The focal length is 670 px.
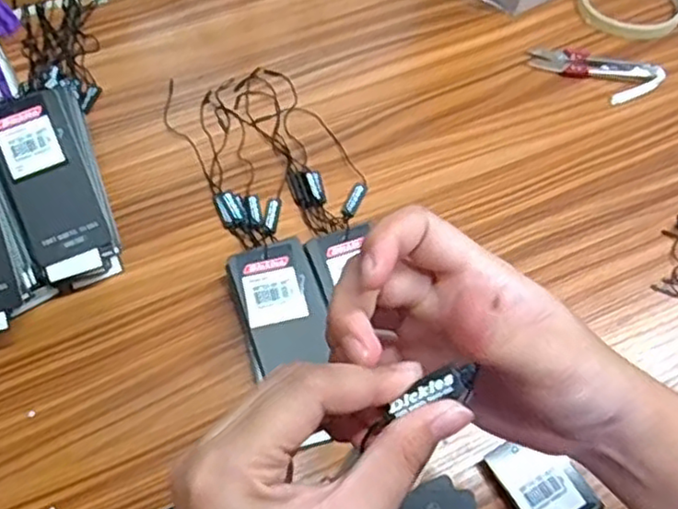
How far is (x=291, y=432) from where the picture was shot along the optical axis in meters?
0.201

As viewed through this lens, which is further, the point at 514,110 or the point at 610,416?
the point at 514,110

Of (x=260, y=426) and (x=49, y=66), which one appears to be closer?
(x=260, y=426)

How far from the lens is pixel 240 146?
512 mm

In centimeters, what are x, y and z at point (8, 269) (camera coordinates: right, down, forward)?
(-20.6, 0.9, 41.1)

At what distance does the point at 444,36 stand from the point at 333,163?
0.167 m

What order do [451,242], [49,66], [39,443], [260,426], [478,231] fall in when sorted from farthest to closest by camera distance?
[49,66] → [478,231] → [39,443] → [451,242] → [260,426]

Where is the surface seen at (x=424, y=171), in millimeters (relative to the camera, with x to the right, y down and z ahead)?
(63, -63, 507)

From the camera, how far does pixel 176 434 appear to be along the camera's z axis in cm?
41.3

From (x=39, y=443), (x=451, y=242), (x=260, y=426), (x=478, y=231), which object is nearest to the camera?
(x=260, y=426)

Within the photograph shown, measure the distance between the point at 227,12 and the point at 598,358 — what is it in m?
0.458

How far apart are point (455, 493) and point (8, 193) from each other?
12.94 inches

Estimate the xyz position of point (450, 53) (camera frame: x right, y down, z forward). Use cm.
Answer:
(9.4, -17.1, 56.8)

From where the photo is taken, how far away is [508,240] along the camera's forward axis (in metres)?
0.481

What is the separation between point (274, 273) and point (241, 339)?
49 mm

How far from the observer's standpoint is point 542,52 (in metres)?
0.567

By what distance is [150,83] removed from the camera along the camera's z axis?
540 mm

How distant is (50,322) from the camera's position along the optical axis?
0.441m

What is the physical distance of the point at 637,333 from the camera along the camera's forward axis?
0.454 metres

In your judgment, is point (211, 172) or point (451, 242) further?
point (211, 172)

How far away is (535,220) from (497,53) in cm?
16.7

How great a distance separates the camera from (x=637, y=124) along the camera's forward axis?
0.537 meters

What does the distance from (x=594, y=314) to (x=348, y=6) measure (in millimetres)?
333
